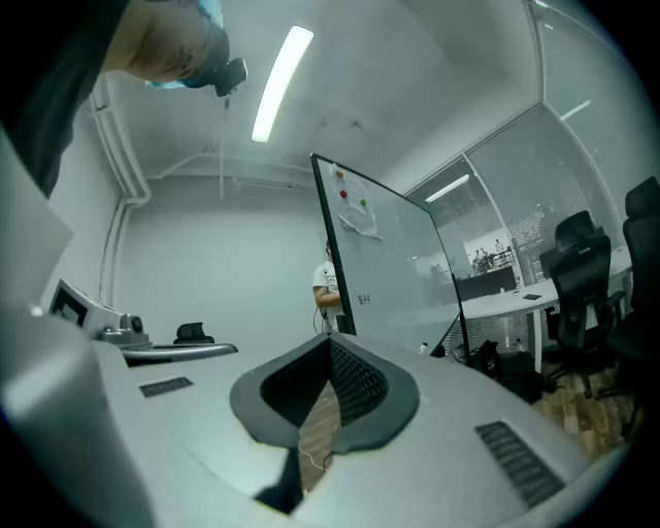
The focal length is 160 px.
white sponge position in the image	white sponge not found
deeper of the whiteboard at (382, 258) and pixel (279, 314)	pixel (279, 314)
